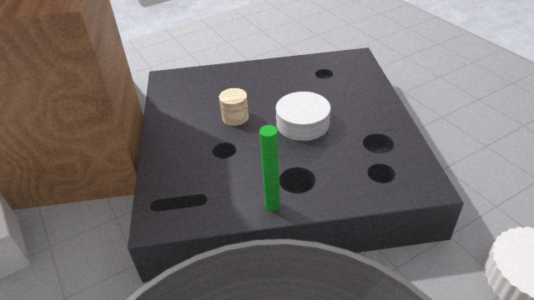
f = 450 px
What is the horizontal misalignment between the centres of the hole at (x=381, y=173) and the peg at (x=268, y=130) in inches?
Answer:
2.9 inches
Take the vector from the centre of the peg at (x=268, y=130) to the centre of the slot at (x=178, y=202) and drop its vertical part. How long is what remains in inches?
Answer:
2.2 inches
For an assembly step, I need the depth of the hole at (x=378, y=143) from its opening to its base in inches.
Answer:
0.4 inches
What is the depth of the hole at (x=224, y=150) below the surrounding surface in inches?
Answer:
0.4 inches
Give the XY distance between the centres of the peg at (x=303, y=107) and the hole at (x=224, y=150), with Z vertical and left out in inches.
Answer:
2.4 inches
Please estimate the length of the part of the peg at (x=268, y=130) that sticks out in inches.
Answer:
2.3 inches
